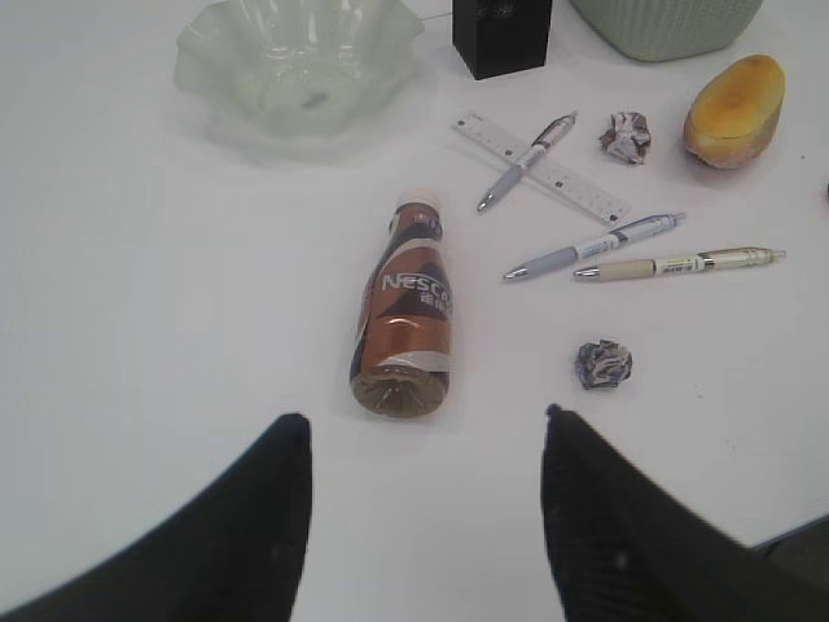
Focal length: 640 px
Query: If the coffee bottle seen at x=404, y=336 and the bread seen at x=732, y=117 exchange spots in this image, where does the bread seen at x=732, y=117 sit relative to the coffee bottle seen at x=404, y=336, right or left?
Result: Left.
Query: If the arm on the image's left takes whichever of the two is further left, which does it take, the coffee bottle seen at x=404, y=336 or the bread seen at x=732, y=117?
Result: The coffee bottle.
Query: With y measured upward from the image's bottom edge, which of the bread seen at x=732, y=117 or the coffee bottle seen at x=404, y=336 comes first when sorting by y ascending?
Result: The coffee bottle.
